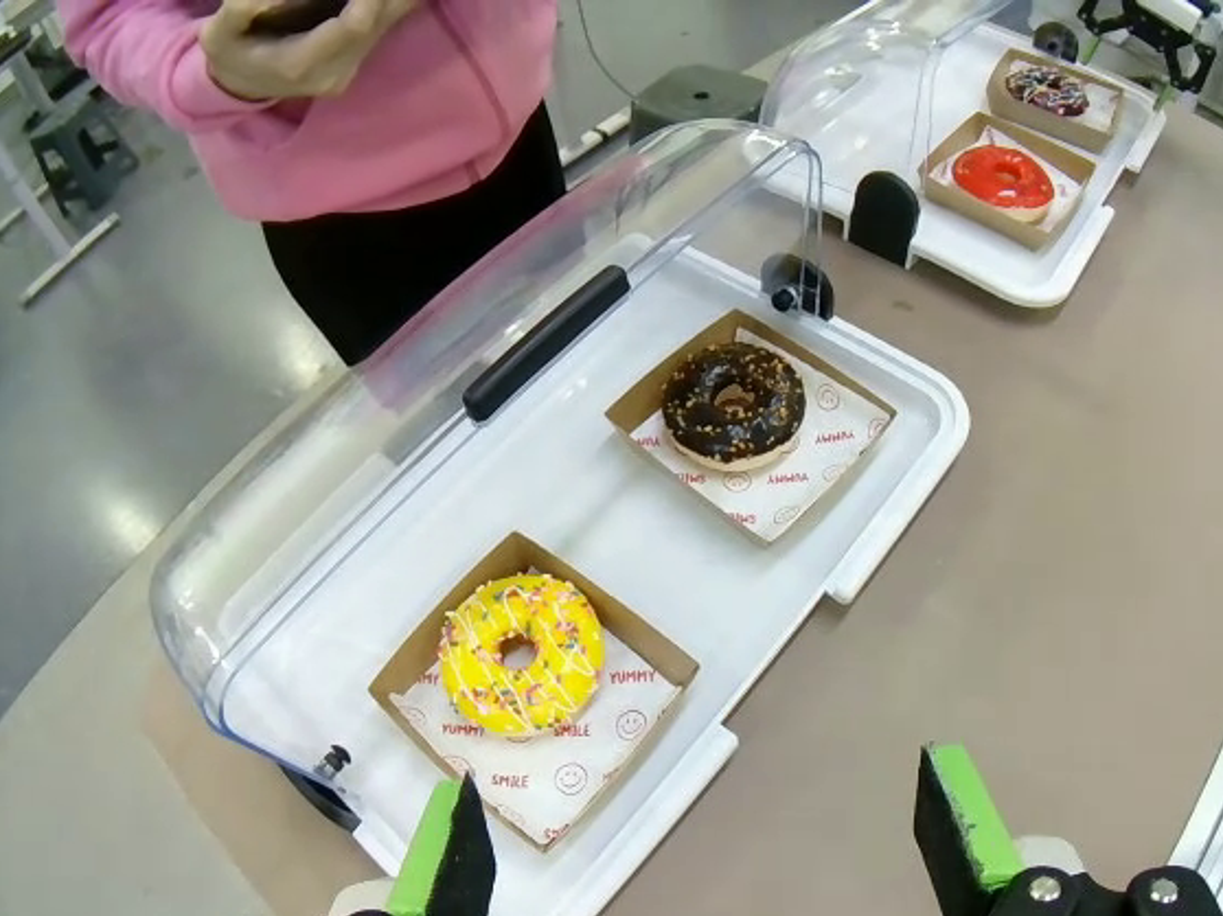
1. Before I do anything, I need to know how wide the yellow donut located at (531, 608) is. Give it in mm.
91 mm
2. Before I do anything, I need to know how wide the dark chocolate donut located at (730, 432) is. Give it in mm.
92 mm
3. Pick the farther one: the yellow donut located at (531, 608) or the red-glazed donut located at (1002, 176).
Probably the red-glazed donut.
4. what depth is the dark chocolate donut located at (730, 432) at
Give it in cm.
Approximately 48.9 cm.
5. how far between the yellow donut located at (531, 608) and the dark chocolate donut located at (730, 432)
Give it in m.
Roughly 0.164 m in a straight line.
